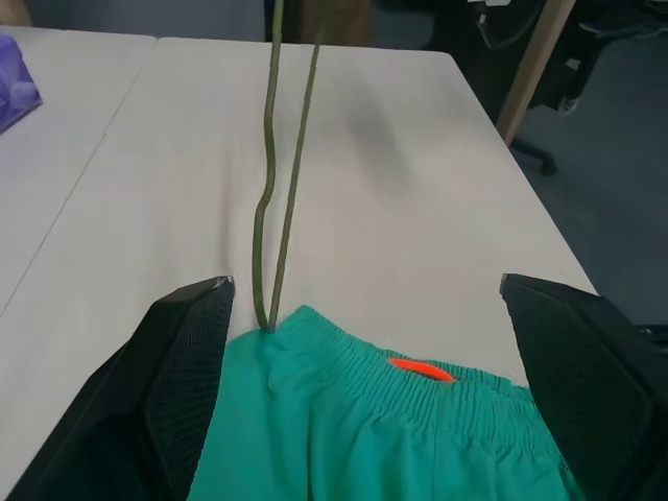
Tell me how far into the scene pixel [469, 128] sits, measured from the camera.
Answer: From the viewpoint of this photo, pixel [469, 128] is 427mm away.
Tell me how far into the scene pixel [263, 254] sits, measured from the camera.
Answer: From the viewpoint of this photo, pixel [263, 254] is 282mm away.
Tell me how far into the scene pixel [311, 302] sits, measured from the camera.
Answer: From the viewpoint of this photo, pixel [311, 302] is 259mm away.
Tell me how far into the scene pixel [344, 399] sits, measured from the camera.
Answer: From the viewpoint of this photo, pixel [344, 399] is 200mm away.
Tell me how far into the scene pixel [480, 463] sits, measured from the camera.
Answer: From the viewpoint of this photo, pixel [480, 463] is 186mm away.
Tell me how far into the scene pixel [418, 347] sits, measured from the camera.
Answer: From the viewpoint of this photo, pixel [418, 347] is 246mm away.
How far do you reckon pixel [418, 347] is from pixel [311, 302]?
Answer: distance from pixel [418, 347] to pixel [311, 302] is roughly 70mm
Camera distance of pixel [388, 136]?
Answer: The estimated depth of pixel [388, 136] from the camera is 400mm.
